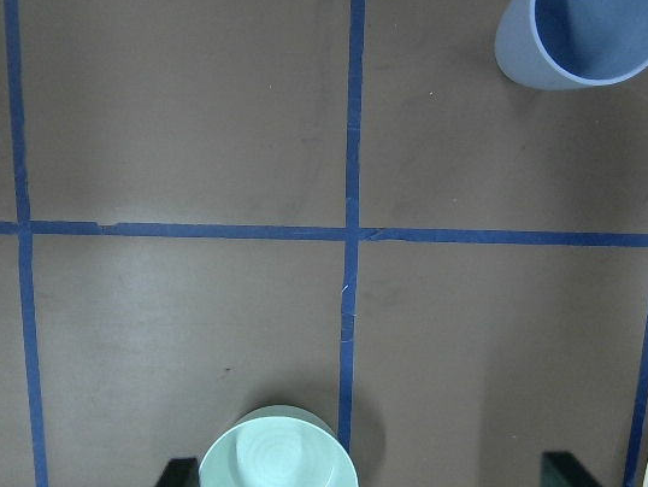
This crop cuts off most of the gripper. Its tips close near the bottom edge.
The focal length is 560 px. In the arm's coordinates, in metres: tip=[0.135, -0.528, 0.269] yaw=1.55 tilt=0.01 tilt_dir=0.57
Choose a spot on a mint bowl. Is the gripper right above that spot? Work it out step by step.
Mint bowl: at (280, 482)
Where the gripper would land: (339, 297)
Gap right in the picture ~ -0.052 m
Gap up in the picture ~ -0.154 m
Picture right, in the arm's axes = (cos(yaw), sin(yaw)) = (cos(1.55), sin(1.55)) = (0.021, 1.000)
Picture up, in the arm's axes = (-sin(yaw), cos(yaw)) = (-1.000, 0.021)
Move = gap right * picture right + gap up * picture up = -0.052 * (0.021, 1.000) + (-0.154) * (-1.000, 0.021) = (0.153, -0.055) m
New position = tip + move = (0.135, -0.528) + (0.153, -0.055) = (0.288, -0.583) m
Length of the move = sqrt(0.153**2 + (-0.055)**2) = 0.163 m
Lined up (within 0.02 m)? 0.163 >= 0.02, so no
